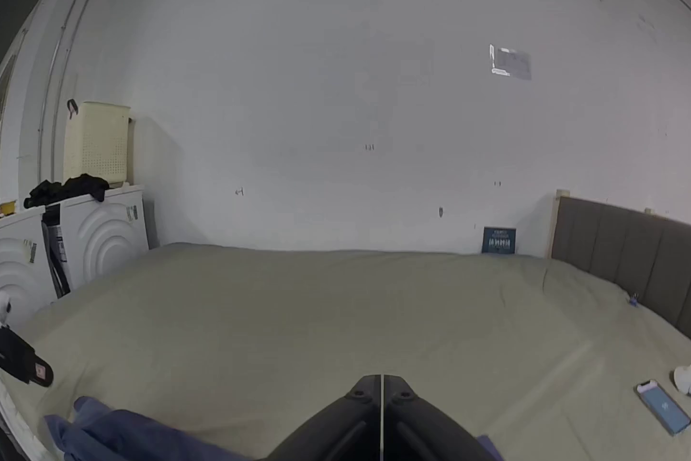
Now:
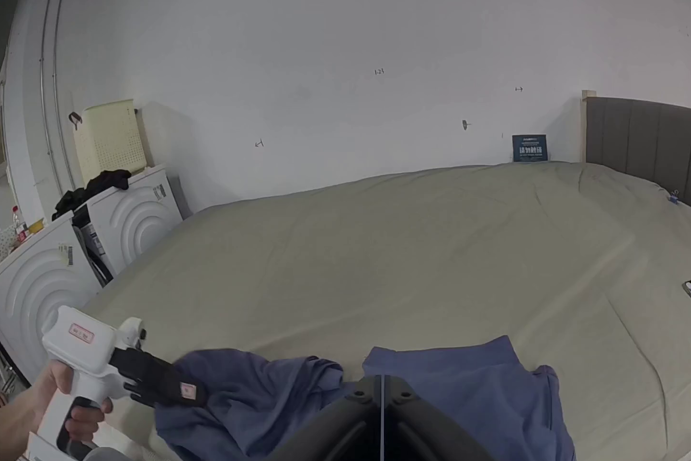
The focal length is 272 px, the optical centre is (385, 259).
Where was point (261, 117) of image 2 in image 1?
[248, 165]
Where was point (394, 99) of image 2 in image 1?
[379, 177]
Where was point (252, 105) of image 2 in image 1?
[242, 151]
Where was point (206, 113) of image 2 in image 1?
[195, 146]
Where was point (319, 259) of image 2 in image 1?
[287, 339]
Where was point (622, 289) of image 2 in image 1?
[576, 397]
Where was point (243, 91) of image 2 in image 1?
[236, 135]
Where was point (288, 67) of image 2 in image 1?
[285, 123]
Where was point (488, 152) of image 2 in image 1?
[459, 241]
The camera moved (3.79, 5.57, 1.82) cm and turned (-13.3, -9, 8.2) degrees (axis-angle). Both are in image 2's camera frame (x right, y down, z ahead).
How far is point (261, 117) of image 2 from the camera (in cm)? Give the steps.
In image 1: (248, 165)
Lens distortion: too large to triangulate
Depth ≈ 111.1 cm
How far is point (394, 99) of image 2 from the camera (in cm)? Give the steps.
In image 1: (379, 177)
Lens distortion: too large to triangulate
Depth ≈ 105.1 cm
